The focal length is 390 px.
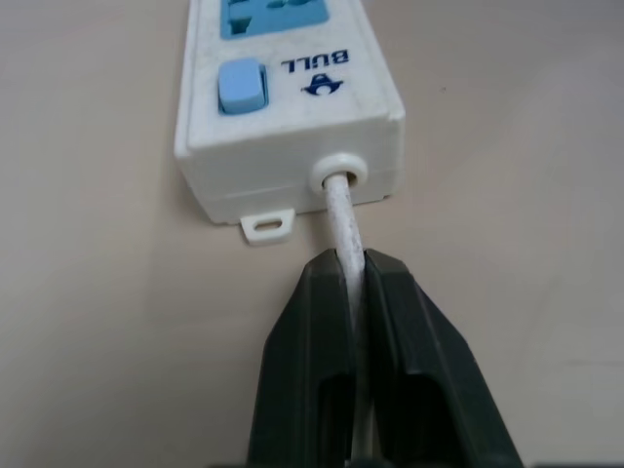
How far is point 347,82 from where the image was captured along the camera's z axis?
0.098 metres

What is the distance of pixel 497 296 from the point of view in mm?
92

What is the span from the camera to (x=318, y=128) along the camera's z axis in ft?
0.299

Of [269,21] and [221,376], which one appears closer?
[221,376]

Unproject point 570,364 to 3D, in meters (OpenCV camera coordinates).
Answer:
(0.057, 0.028, 0.084)

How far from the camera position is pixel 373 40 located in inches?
4.19

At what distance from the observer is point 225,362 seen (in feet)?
0.298

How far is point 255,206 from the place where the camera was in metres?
0.109

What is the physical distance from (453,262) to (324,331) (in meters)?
0.047

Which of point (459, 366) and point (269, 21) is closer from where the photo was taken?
point (459, 366)

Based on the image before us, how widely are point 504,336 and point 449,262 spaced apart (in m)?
0.021

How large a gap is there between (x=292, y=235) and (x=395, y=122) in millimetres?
42

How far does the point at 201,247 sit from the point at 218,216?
0.011 m

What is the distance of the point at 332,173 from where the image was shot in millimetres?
99

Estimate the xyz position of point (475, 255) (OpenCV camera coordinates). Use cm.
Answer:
(4.2, 0.5, 9.8)

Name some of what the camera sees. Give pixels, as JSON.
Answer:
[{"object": "cord", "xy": [341, 209]}]

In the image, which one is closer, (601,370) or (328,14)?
(601,370)

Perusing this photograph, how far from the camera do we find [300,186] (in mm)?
105
